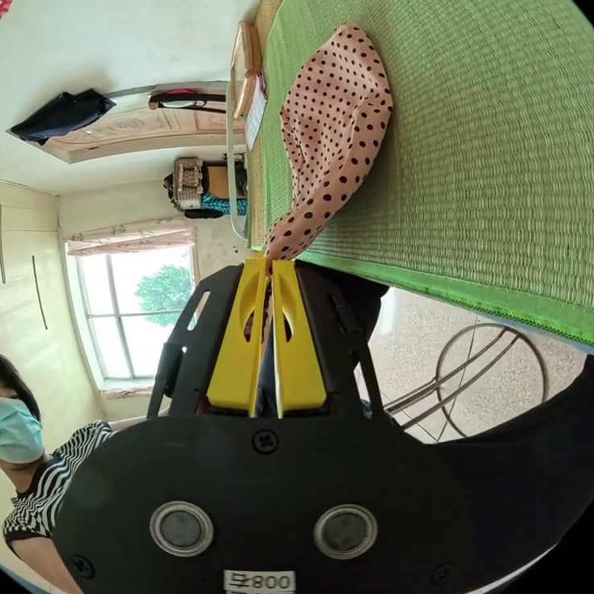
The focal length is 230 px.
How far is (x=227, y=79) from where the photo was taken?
90.6 cm

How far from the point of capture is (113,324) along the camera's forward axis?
308.0cm

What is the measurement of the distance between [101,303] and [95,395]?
1868 mm

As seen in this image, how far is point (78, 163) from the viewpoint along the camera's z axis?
4.498 feet

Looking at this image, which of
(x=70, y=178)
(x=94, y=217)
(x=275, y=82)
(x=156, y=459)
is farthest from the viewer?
(x=94, y=217)

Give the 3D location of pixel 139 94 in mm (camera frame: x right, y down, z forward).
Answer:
(-947, -1238, 804)

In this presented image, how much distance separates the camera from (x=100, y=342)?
121.81 inches

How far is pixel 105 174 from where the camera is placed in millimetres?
1894

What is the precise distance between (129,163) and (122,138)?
0.559 meters

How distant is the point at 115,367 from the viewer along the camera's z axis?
3.321 meters

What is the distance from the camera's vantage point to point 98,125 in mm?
969

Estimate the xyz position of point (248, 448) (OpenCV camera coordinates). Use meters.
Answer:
(-0.010, 0.036, 0.047)

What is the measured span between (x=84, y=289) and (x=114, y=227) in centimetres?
129.5

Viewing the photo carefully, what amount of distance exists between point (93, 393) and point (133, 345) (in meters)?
1.356

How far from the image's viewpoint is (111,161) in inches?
63.51

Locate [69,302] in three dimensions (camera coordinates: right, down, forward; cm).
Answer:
(-362.6, 22.9, 248.1)

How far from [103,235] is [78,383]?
8.482 feet

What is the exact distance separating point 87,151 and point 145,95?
1285 mm

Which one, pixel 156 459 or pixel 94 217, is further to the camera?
pixel 94 217

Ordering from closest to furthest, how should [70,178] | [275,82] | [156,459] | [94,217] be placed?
[156,459] → [275,82] → [70,178] → [94,217]

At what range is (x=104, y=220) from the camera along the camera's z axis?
7.864ft

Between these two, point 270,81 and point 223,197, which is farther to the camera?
point 223,197

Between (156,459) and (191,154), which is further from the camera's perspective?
(191,154)
